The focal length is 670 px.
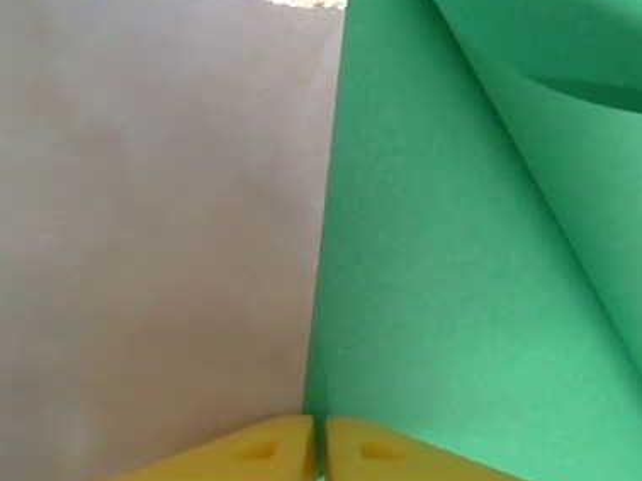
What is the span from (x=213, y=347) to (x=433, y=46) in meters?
0.045

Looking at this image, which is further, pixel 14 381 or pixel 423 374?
pixel 423 374

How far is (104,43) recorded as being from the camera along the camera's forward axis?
65 mm

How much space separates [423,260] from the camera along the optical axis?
89 millimetres

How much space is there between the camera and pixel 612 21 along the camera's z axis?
8.6cm

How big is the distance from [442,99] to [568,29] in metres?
0.019

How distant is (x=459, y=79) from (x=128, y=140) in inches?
1.56

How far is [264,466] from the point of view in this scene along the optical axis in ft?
0.249

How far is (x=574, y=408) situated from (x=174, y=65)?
86mm

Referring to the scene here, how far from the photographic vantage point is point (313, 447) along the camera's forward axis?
86 mm

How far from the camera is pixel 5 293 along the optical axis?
0.236ft

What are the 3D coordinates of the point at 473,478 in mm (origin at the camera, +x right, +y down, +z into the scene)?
(16, 25, 73)

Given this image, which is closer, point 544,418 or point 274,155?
point 274,155

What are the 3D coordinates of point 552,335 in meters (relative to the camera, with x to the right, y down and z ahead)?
(0.036, 0.015, 0.104)

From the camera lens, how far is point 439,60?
7.8 cm

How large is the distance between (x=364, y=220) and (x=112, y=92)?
0.034m

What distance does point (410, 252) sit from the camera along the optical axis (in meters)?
0.088

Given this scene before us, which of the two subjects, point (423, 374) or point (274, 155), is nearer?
point (274, 155)

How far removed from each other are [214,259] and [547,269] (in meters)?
0.050

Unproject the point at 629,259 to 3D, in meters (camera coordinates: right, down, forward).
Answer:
(0.044, 0.003, 0.096)

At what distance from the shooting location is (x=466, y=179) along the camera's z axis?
0.087 meters
